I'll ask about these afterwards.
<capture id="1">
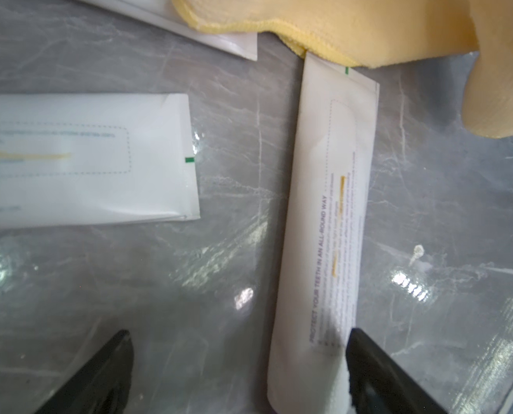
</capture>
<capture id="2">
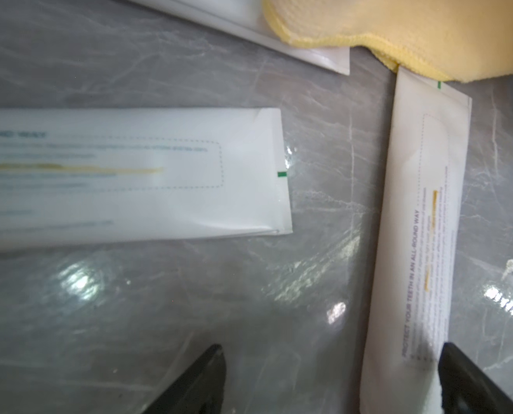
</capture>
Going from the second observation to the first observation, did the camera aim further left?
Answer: No.
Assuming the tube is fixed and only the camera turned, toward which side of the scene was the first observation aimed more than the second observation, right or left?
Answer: Right.
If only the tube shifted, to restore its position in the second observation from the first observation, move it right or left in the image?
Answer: Right.
